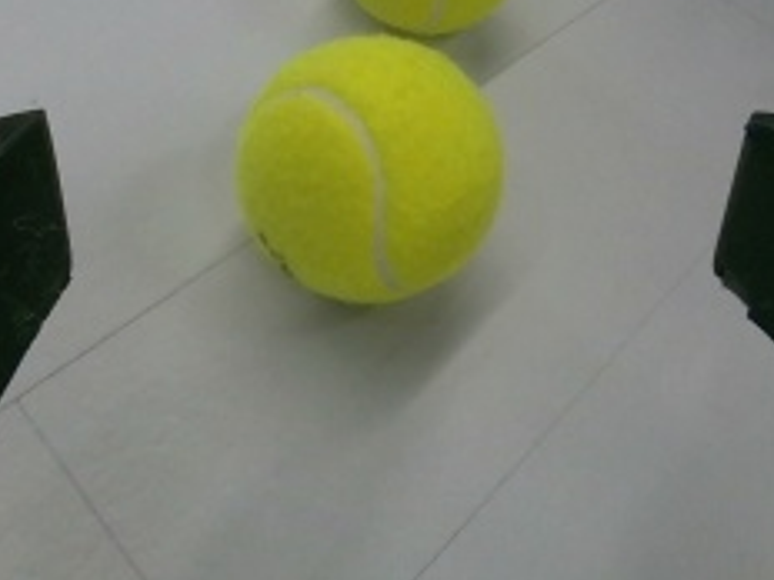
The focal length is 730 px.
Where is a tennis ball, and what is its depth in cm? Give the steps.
Pixel: (368, 138)
Edges: (238, 170), (502, 170)
Apparent size = 502 − 238 = 264 px
Physical size ≈ 6.1 cm
Distance = focal length × physical size / apparent size = 730 × 6.1 / 264 = 16.9 cm
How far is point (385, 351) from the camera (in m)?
0.191
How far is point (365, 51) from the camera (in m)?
0.165
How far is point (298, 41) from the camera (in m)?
0.257
